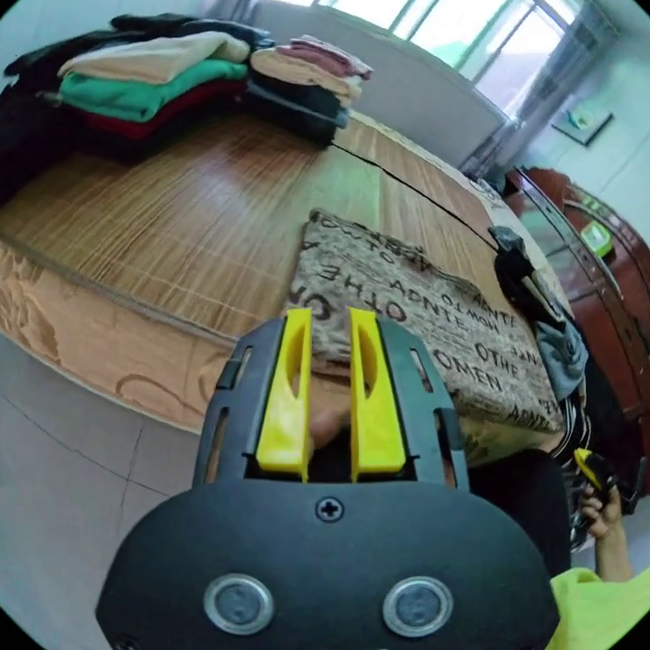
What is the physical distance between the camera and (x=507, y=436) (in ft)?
1.207

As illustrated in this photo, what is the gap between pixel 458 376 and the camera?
328 millimetres

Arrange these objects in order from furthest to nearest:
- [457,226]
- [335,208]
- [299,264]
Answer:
[457,226] > [335,208] > [299,264]

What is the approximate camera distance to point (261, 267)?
327 millimetres

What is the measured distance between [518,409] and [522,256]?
655 mm

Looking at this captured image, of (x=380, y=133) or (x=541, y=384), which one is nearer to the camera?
(x=541, y=384)

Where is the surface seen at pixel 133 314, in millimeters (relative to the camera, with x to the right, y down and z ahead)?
(-213, -10, 228)

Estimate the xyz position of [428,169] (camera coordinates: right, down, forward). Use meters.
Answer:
(0.524, -0.792, 1.044)

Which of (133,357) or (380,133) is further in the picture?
(380,133)

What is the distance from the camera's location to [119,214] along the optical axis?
27.3 centimetres

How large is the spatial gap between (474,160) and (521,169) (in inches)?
19.06

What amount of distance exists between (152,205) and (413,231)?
0.568 meters

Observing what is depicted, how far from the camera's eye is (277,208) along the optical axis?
0.406 meters

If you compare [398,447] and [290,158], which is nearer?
[398,447]

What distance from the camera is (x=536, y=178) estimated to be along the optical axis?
136.2 centimetres

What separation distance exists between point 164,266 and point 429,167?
135.1cm

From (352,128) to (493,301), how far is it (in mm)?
952

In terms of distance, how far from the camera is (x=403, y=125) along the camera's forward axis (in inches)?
68.14

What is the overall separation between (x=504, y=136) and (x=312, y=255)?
8.864ft

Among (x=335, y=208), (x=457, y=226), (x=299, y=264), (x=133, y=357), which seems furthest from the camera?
(x=457, y=226)

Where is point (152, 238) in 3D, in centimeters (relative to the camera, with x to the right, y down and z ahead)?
(-23.8, -11.6, 28.0)

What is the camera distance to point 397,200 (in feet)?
2.101

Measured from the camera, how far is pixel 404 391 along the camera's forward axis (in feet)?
0.266
